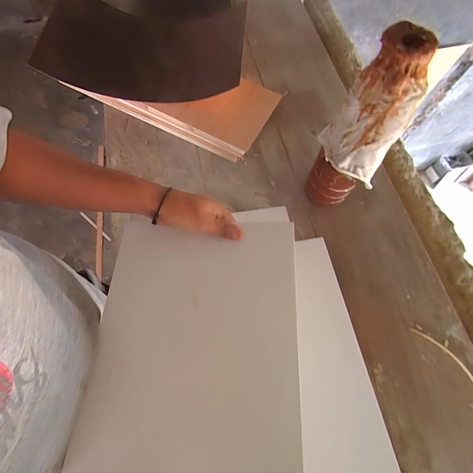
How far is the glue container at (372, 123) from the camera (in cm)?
40.8
